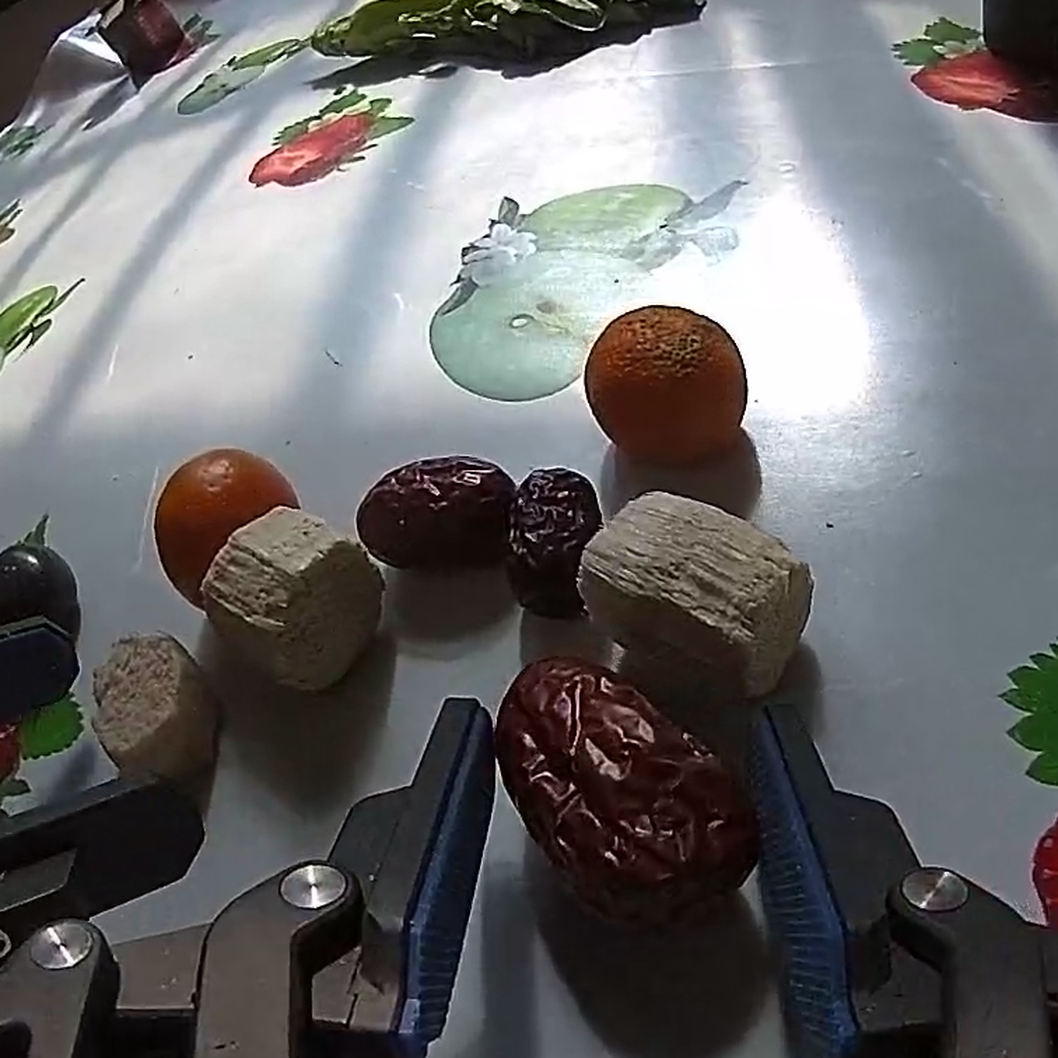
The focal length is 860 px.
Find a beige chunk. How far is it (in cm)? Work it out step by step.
Pixel: (676, 578)
Opposite edges: (590, 544), (800, 636)
Size in the image = sqrt((800 - 590)^2 + (636 - 544)^2) = 229 px
Physical size ≈ 3.6 cm
Distance = focal length * physical size / size in the image = 860 * 3.6 / 229 = 13.5 cm
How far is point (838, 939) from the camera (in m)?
0.072
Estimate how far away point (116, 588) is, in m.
0.186
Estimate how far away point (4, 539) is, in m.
0.210
